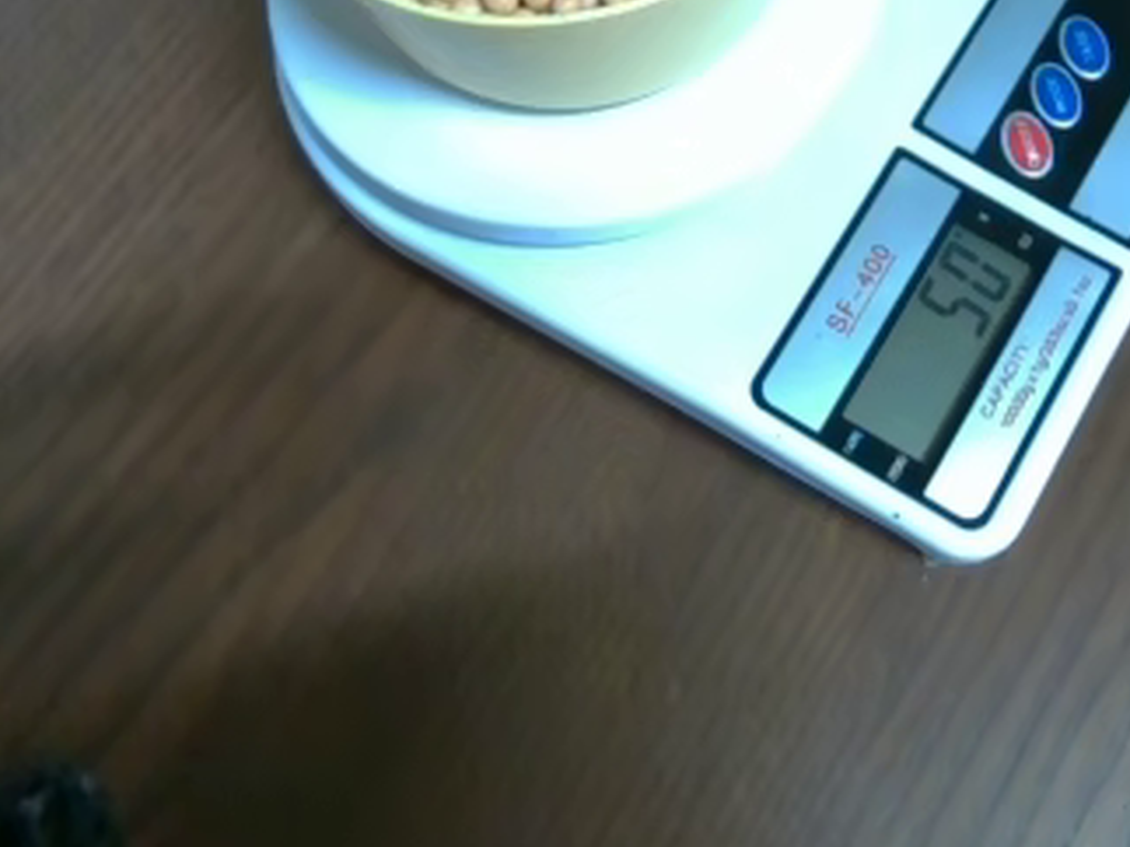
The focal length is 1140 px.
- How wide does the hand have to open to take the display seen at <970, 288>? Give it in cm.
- ~1.9 centimeters
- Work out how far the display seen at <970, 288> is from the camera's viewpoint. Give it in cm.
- ~24.3 centimeters
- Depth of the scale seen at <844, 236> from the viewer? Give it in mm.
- ~247 millimeters
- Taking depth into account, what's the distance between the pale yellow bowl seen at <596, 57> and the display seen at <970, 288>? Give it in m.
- ~0.093 meters
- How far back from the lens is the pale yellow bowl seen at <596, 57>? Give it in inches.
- ~8.4 inches
